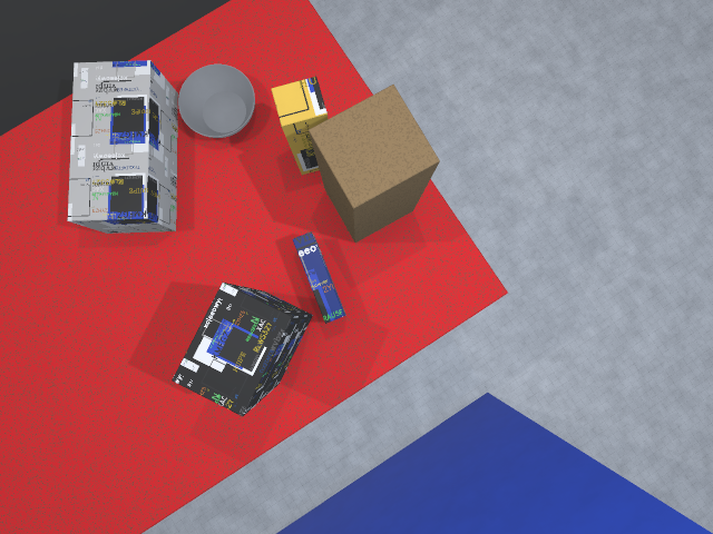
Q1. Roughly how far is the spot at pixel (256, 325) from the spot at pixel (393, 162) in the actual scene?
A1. 213 millimetres

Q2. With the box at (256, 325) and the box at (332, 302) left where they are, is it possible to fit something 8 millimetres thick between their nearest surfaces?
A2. Yes

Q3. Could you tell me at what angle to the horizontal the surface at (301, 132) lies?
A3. 90 degrees

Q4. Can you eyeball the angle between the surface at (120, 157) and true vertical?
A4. 90 degrees

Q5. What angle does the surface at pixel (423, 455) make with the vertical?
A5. 0 degrees

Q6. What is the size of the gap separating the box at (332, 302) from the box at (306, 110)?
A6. 101 millimetres

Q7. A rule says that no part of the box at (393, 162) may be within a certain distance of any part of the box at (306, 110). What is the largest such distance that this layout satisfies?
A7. 25 millimetres

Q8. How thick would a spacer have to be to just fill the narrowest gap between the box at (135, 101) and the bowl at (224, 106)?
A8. 17 millimetres

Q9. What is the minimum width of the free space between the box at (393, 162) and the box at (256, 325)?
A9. 122 millimetres

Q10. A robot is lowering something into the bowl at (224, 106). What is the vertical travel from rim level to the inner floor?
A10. 36 millimetres

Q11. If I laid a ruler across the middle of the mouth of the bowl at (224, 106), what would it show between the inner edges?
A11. 108 millimetres

